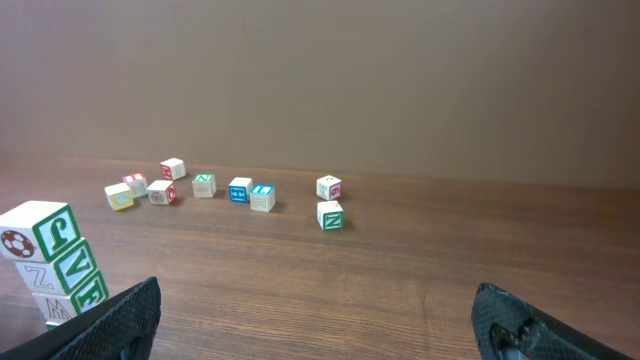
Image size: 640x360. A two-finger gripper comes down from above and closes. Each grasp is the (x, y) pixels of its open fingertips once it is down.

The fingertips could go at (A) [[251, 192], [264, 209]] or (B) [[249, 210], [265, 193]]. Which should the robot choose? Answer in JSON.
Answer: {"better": "B", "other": "blocked"}

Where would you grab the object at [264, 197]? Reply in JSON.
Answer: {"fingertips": [[246, 206], [278, 198]]}

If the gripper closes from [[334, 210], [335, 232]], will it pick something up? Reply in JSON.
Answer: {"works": true}

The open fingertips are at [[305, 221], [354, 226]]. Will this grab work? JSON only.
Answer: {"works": true}

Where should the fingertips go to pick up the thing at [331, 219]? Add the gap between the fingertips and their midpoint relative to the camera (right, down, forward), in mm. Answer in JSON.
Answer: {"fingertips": [[310, 213], [347, 231]], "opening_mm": 69, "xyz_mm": [16, 60, 460]}

